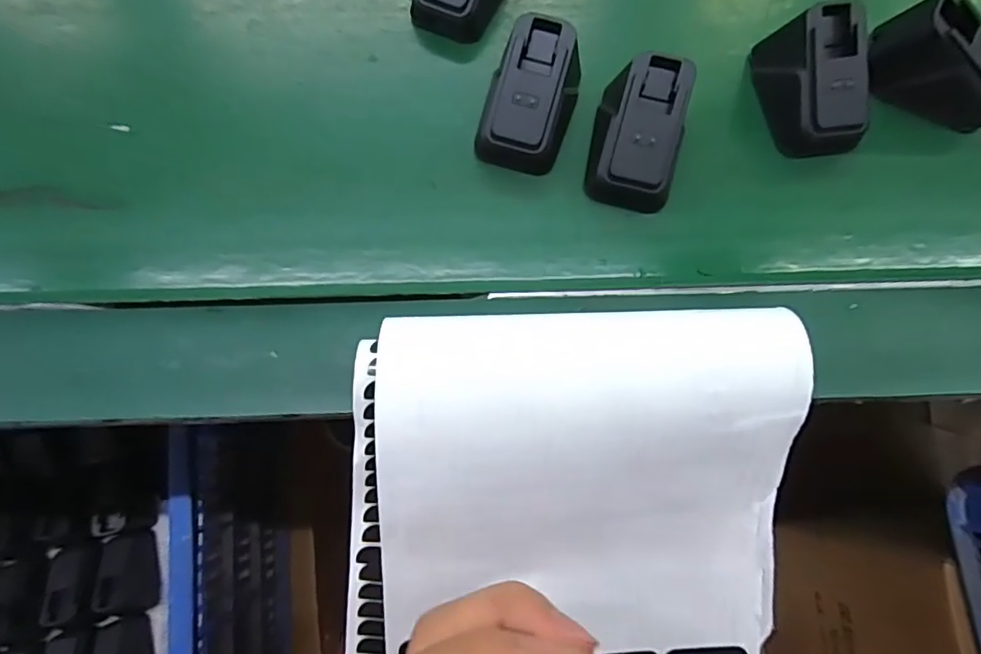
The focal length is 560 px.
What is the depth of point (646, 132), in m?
0.253
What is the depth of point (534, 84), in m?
0.258
